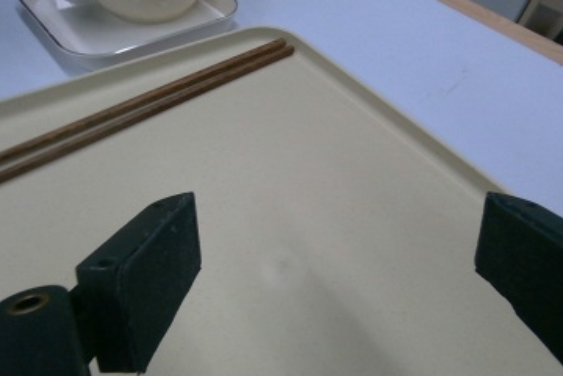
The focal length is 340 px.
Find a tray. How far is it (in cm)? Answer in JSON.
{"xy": [96, 39], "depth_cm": 27.9}
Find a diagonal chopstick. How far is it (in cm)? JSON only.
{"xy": [100, 124], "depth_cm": 22.1}
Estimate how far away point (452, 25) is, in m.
0.361
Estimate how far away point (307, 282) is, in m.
0.171
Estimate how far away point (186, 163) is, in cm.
20.9
